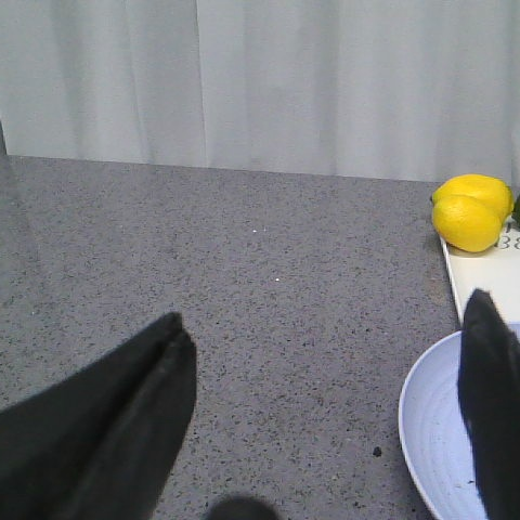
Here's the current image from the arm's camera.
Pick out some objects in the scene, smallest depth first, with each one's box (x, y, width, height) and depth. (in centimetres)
- yellow lemon: [432, 195, 71, 57]; 54.4 cm
- yellow lemon: [431, 173, 83, 49]; 58.9 cm

